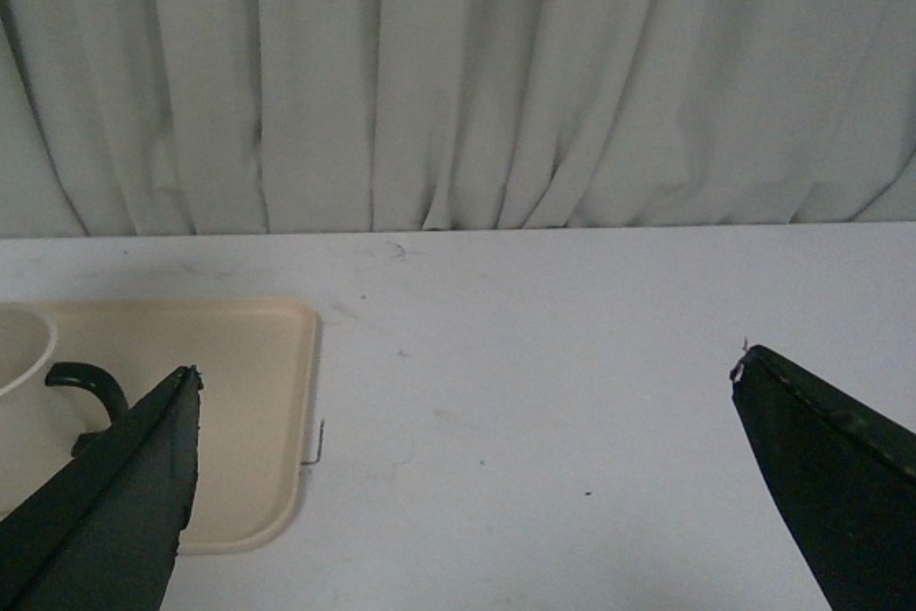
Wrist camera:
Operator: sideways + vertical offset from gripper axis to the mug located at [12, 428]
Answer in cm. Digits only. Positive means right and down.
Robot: [-21.0, 20.0]
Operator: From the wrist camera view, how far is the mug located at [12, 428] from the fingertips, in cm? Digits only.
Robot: 33.6
